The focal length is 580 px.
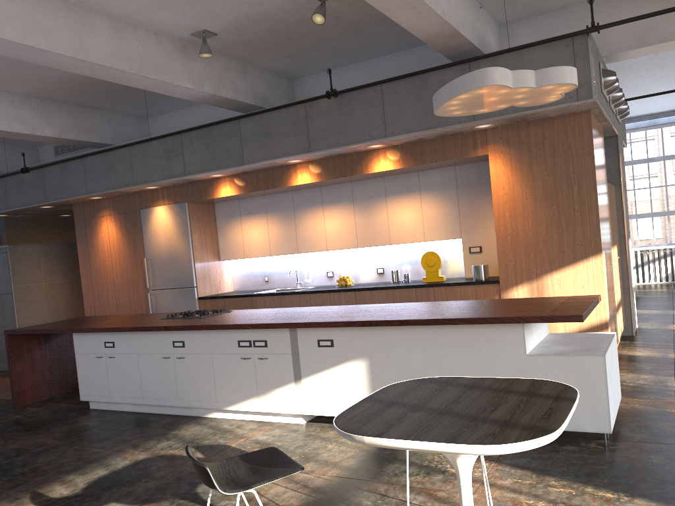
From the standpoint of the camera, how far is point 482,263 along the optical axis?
7102mm

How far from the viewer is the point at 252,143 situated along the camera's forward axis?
7290 millimetres

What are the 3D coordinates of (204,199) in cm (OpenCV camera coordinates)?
(-227, -95, 838)

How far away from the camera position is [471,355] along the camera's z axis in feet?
14.7

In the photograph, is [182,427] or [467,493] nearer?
[467,493]

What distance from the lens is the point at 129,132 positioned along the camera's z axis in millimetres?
9193

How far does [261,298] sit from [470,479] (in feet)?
20.0

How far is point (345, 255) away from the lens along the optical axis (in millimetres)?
8261

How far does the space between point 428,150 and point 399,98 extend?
28.8 inches

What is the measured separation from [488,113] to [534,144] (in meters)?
0.66

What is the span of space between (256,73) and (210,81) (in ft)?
3.06

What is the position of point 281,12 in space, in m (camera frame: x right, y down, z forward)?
(-0.81, -2.53, 5.83)

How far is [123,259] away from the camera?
9.24 metres

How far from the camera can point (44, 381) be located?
744cm

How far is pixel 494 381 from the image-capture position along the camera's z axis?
2486 millimetres

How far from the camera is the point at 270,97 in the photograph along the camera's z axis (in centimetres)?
768

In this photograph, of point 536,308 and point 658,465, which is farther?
point 536,308

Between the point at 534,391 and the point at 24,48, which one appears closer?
the point at 534,391

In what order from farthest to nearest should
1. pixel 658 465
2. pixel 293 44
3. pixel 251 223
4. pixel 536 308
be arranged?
pixel 251 223
pixel 293 44
pixel 536 308
pixel 658 465

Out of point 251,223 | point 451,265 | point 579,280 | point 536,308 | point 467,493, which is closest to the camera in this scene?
point 467,493

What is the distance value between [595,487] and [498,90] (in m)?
2.86

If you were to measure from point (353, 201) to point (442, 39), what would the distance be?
9.01 ft

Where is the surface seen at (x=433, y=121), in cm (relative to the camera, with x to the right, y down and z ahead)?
(75, -152, 617)
